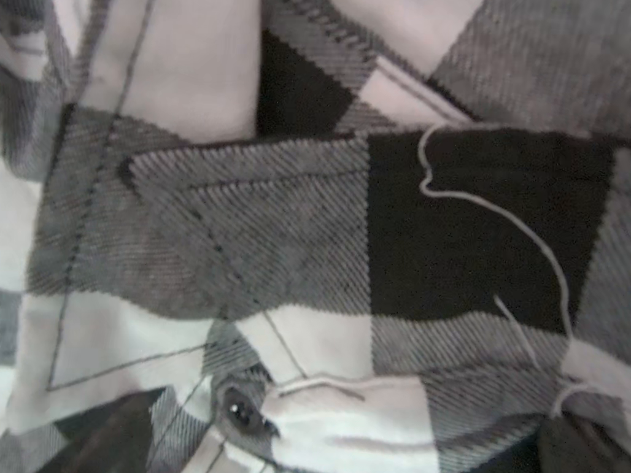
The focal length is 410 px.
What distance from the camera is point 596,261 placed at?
6.9cm

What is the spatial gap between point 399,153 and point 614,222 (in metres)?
0.04

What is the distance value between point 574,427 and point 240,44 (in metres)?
0.10

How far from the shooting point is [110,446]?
0.281 ft

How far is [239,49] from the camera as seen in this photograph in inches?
2.81

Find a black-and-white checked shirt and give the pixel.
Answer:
(339,201)

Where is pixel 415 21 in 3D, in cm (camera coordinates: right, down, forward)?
(1.7, -3.5, 6.7)

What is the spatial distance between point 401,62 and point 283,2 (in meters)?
0.02

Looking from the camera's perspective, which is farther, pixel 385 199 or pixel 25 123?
pixel 25 123

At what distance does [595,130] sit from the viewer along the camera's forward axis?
0.208 feet

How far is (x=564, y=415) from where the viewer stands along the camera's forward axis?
0.276 ft

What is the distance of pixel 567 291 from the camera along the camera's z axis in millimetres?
73

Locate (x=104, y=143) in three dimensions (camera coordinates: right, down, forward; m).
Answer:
(-0.038, -0.016, 0.075)

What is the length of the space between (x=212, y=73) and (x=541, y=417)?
8.9cm

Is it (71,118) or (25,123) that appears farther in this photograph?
(25,123)

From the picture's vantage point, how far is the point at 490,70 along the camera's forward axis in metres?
0.07

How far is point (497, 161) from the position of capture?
0.07 meters

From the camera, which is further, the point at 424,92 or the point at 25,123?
the point at 25,123
